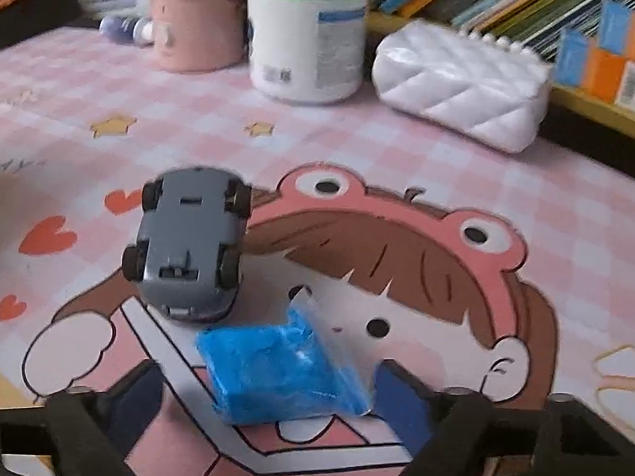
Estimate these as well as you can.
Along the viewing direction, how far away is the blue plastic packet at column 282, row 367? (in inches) Around 6.0 in.
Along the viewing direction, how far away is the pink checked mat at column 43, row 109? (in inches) Around 14.5 in.
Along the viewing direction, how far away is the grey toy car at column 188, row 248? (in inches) Around 6.7 in.
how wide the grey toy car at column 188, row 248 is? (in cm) About 4.1 cm, judging by the image.
